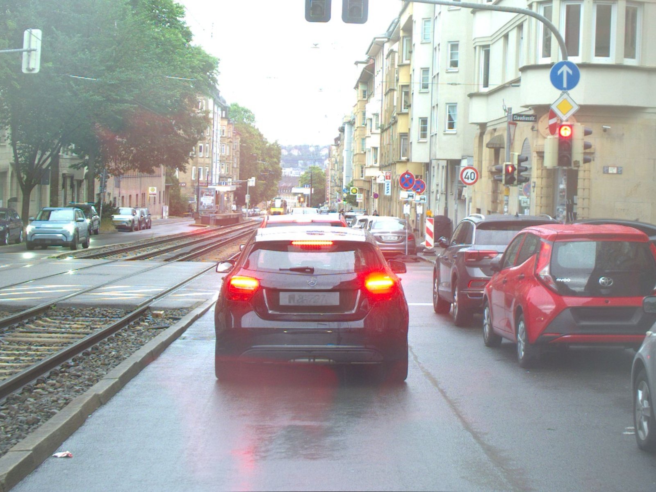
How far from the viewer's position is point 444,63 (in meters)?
77.0

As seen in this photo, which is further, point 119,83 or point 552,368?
point 119,83

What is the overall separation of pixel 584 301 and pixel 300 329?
10.5 ft

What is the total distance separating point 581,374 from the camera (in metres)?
14.1

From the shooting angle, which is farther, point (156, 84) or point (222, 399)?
point (156, 84)

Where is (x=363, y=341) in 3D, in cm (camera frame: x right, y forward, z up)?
(31, 1229, -83)

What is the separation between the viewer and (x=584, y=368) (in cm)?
1443

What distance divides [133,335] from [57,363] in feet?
10.1

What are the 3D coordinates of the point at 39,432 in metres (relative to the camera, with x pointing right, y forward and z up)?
(-1.95, 9.50, -1.25)

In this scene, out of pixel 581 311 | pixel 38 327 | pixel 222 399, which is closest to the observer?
pixel 222 399

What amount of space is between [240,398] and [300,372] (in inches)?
28.6

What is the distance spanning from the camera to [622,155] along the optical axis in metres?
39.1

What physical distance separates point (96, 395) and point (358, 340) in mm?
2448

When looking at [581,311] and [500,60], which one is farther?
[500,60]

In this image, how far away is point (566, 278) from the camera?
14041 mm

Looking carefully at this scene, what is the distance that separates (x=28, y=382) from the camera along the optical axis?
12.3 metres

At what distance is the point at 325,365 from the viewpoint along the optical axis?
1245 centimetres

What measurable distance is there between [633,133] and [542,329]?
2623cm

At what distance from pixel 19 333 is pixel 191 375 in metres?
5.62

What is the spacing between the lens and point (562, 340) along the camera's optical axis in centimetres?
1385

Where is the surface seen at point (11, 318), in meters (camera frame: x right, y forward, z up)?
(-4.58, 20.38, -1.04)

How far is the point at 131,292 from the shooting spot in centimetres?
2484

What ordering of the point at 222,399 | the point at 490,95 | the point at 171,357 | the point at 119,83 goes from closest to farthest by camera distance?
the point at 222,399
the point at 171,357
the point at 490,95
the point at 119,83
